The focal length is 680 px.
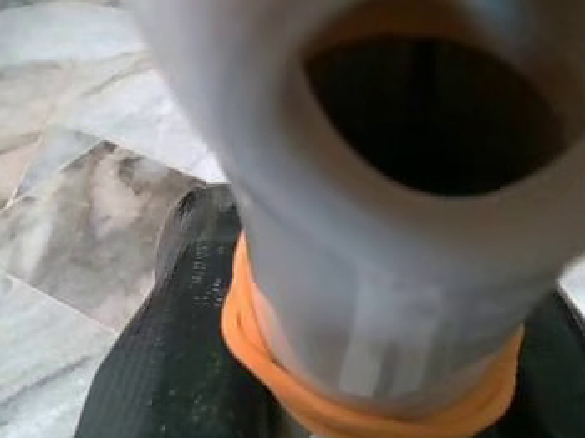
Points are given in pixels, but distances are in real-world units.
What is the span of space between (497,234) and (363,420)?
0.021 metres

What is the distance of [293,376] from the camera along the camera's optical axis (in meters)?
0.063

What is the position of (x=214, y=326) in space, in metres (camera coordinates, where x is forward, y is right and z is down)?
(0.065, -0.007, 0.010)

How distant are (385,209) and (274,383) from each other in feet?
0.063

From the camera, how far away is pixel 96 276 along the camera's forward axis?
103.2cm

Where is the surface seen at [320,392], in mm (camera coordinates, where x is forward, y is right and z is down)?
(63, 3, 16)

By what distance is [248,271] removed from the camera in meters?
0.063

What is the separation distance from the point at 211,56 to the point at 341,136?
18 millimetres

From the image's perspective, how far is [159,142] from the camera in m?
1.249

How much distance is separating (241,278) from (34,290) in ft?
3.360

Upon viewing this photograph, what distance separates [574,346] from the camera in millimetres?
68

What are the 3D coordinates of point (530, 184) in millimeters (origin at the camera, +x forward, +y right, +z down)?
(57, 20, -3)

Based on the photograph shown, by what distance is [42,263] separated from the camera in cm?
105.2

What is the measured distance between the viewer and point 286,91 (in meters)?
0.052

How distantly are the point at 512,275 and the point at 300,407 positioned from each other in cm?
2.2

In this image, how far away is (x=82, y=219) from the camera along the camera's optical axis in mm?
1115

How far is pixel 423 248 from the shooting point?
0.055 m
